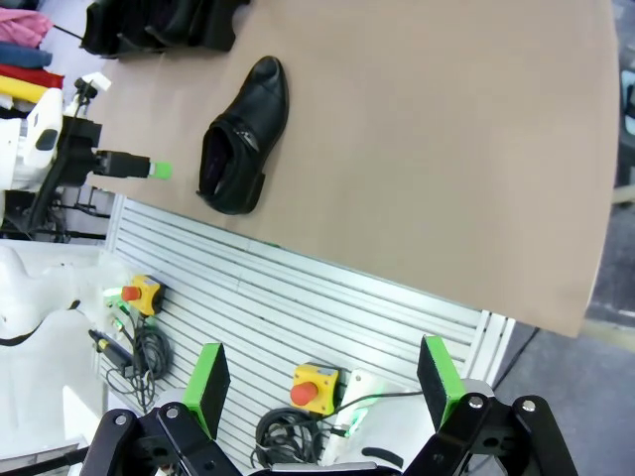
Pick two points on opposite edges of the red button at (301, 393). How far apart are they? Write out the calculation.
Real span ≈ 4.4 cm
Endpoints: (291, 393), (317, 393)
Span in pixels = 317 − 291 = 26 px
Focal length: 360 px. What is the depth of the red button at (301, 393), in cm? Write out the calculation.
Depth = focal length × real span / span in pixels = 360 × 4.4 / 26 = 60.9 cm
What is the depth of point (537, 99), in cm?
40.0
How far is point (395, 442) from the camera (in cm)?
45.9
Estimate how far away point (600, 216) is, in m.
0.36
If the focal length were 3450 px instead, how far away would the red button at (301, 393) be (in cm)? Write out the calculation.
Depth = focal length × real span / span in pixels = 3450 × 4.4 / 26 = 583.8 cm
